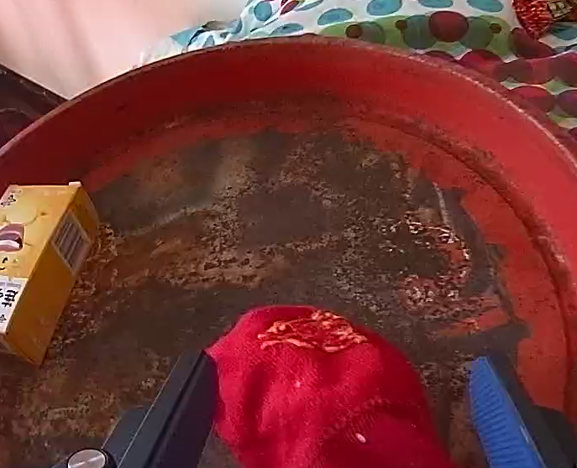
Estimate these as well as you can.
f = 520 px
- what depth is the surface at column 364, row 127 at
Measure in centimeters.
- 27.3 cm
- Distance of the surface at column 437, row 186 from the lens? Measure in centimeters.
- 23.6 cm
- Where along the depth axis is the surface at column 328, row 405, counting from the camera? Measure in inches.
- 4.9 in
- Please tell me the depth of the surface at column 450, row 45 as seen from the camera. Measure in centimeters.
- 30.4 cm
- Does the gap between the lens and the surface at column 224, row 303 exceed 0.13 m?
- yes
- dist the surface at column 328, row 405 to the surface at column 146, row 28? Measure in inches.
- 33.2 in
